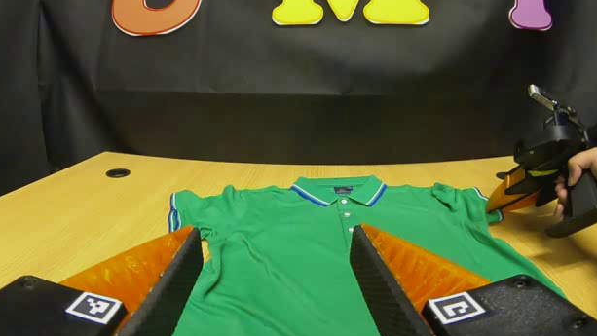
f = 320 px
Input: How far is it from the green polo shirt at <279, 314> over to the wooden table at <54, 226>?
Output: 34.9 cm
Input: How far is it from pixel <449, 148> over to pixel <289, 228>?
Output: 45.8 cm
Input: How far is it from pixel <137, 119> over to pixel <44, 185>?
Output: 30.1 cm
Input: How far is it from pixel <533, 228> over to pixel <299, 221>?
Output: 34.4 cm
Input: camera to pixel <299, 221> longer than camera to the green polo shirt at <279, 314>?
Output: yes
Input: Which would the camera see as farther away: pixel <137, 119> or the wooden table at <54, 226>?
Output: pixel <137, 119>
